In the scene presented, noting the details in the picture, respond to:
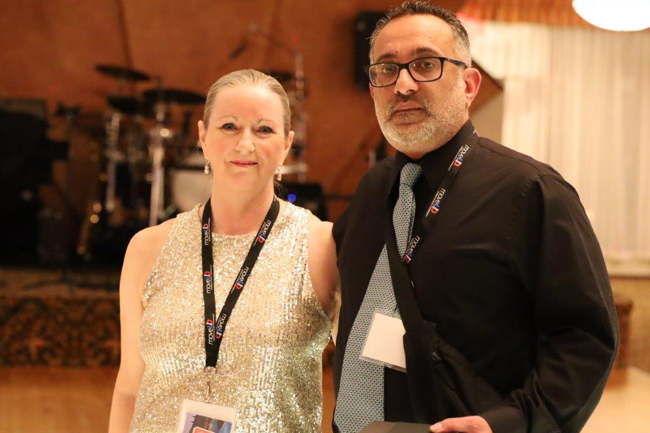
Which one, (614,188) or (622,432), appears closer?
(622,432)

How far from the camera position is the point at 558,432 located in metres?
1.36

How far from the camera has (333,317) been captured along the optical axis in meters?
1.89

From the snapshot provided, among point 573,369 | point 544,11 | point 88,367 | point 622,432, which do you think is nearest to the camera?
point 573,369

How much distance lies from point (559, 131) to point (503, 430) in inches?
410

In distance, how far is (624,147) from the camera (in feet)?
37.6

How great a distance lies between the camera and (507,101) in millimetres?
11209

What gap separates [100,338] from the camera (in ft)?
18.5

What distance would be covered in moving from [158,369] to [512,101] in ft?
32.4

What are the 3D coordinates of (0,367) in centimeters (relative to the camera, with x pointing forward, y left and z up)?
(556, 195, -91)

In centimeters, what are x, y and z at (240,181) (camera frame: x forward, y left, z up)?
(181, 16, 7)

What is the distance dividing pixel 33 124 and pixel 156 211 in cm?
130

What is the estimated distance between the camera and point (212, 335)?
1772 millimetres

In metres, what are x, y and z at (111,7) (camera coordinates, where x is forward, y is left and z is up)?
(8.34, 1.91, 1.87)

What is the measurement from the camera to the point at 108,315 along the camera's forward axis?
5581 millimetres

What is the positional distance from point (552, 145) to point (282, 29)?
422 centimetres

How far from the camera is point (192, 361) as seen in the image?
1.77 metres

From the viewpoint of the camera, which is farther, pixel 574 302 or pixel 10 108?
pixel 10 108

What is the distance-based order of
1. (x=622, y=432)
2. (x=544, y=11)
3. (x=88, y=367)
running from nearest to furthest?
(x=622, y=432), (x=88, y=367), (x=544, y=11)

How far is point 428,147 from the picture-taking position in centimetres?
156

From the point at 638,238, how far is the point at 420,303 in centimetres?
1078

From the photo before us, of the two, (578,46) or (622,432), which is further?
(578,46)

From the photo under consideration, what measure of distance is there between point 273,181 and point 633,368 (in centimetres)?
496
